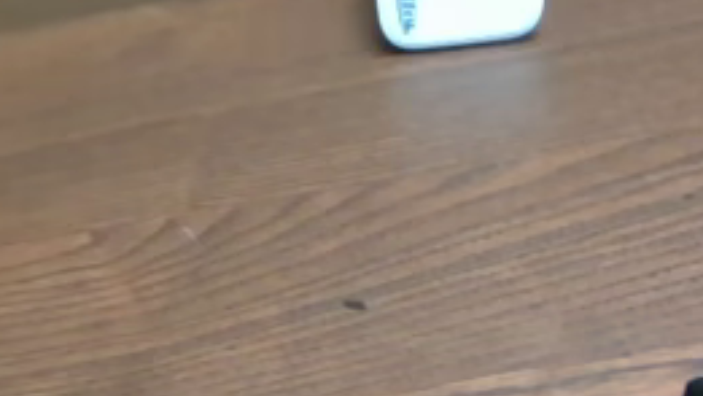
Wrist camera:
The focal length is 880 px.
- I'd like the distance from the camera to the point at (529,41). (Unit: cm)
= 49.9
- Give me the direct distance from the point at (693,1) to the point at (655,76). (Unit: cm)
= 8.8
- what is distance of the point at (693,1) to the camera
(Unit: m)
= 0.512
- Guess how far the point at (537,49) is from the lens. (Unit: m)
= 0.490
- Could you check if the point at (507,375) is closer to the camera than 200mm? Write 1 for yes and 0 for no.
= 0
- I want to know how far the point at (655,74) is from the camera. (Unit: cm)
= 45.5
